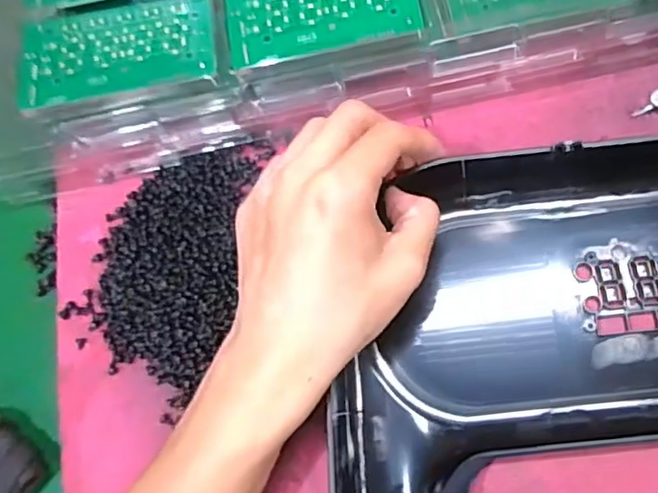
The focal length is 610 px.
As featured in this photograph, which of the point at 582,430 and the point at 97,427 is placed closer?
the point at 582,430

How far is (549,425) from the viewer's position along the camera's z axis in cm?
29.4

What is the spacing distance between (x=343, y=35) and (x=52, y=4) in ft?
0.561

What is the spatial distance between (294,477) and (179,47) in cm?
23.5

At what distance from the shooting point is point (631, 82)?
1.080 ft

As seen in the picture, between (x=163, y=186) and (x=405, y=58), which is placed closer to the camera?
(x=405, y=58)

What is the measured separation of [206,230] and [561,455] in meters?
0.221

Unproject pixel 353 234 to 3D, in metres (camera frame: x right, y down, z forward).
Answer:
(0.012, -0.005, 0.252)

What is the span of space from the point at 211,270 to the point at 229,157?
69mm

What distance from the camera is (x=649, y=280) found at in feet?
0.979

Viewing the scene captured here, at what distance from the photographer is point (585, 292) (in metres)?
0.304

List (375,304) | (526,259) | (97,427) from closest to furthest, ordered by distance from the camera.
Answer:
1. (375,304)
2. (526,259)
3. (97,427)

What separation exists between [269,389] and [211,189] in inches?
5.65

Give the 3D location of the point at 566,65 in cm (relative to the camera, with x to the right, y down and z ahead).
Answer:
(14.1, -10.7, 33.6)

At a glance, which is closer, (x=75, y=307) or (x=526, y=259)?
(x=526, y=259)

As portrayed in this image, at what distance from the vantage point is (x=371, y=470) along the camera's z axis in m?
0.305

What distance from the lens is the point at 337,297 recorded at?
256 millimetres

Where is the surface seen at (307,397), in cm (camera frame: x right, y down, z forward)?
(-0.6, 6.2, 26.5)

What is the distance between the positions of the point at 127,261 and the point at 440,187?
175 mm

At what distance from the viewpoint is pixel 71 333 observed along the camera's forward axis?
36.5cm

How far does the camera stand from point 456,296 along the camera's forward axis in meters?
0.315

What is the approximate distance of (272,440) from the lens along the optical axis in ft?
0.868

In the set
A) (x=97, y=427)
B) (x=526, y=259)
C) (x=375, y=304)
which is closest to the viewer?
(x=375, y=304)
